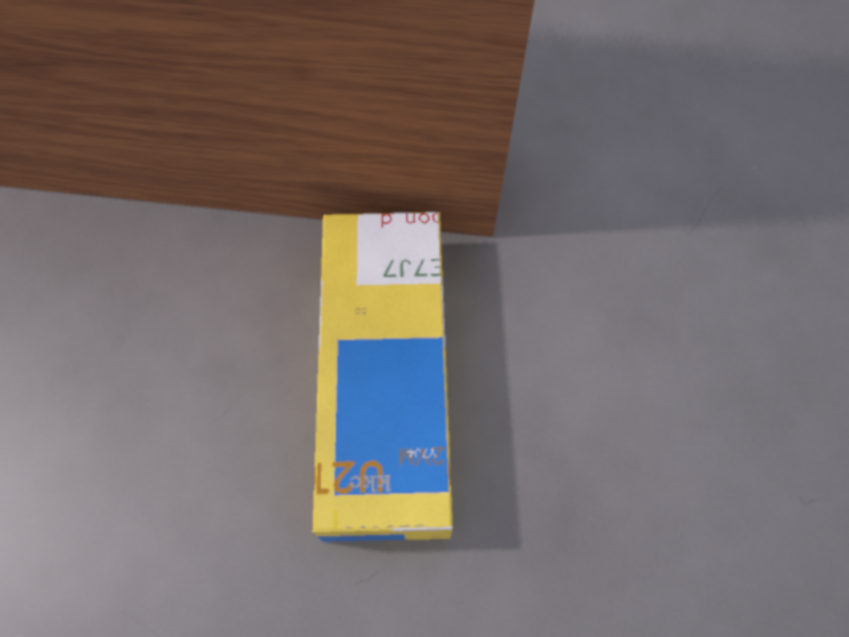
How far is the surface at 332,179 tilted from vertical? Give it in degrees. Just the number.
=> 0
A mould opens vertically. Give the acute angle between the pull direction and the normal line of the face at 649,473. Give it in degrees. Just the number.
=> 0
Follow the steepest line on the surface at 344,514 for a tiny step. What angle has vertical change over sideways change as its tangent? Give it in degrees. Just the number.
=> 0
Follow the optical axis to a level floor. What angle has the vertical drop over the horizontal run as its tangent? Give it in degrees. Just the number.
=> 66
